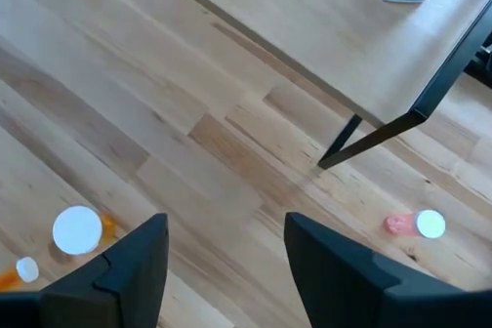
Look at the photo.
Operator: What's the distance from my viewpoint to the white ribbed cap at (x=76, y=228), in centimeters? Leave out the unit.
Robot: 29.9
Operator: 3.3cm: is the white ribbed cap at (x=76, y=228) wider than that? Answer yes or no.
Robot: yes
